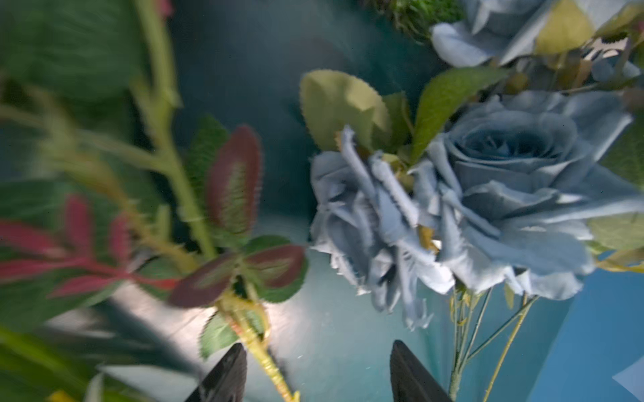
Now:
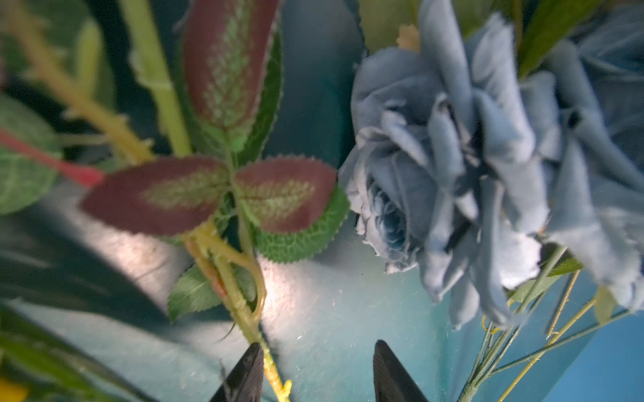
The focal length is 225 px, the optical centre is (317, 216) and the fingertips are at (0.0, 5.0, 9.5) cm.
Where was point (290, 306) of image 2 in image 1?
[289, 333]
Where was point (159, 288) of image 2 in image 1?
[190, 338]
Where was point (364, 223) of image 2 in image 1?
[336, 260]
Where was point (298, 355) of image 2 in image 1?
[301, 371]
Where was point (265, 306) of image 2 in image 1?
[270, 335]
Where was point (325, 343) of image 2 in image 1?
[321, 358]
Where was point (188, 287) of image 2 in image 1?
[213, 333]
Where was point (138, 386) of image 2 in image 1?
out of view
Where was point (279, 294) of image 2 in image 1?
[279, 325]
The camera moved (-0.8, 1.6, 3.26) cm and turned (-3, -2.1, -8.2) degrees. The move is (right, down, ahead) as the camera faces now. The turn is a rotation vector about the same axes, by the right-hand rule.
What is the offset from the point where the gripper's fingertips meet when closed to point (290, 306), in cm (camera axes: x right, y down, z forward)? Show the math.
Same point in image 1: (289, 333)
Lens distortion: small
With the camera's turn undone = (289, 333) rotated by (3, 2.1, 8.2) degrees = (283, 314)
Disparity in y = 314 - 306 = 8 px, too small to triangulate
Depth: about 11.0 cm
Right of the camera: about -1.3 cm
Down from the camera: about 4.1 cm
From the fingertips = (right, down, depth) - fingertips = (-1.3, 4.1, 11.0) - (0.0, 5.0, 9.5) = (-1.3, -0.9, 1.5) cm
Would closing now pinch that exact spot? no
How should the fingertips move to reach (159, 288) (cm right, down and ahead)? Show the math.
Same point in image 1: (190, 338)
Lens distortion: small
With the camera's turn undone = (190, 338) rotated by (3, 2.1, 8.2) degrees = (189, 303)
Disparity in x = 189 - 159 = 30 px
Pixels from centre = 189 - 317 = -128 px
Depth = (focal length * move right - pixels from centre * move ahead) / disparity = (225 * (-0.8) - (-128) * 3.26) / 30 = (-180 - (-417.28)) / 30 = 237.28 / 30 = 7.9 cm
Right of the camera = (x - centre x) * depth / focal length = (159 - 317) * 7.9 / 225 = -5.5 cm
Down from the camera = (y - centre y) * depth / focal length = (288 - 216) * 7.9 / 225 = 2.5 cm
From the fingertips = (right, down, depth) - fingertips = (-5.5, 2.5, 7.9) - (0.0, 5.0, 9.5) = (-5.5, -2.5, -1.6) cm
Would closing now pinch that exact spot? no
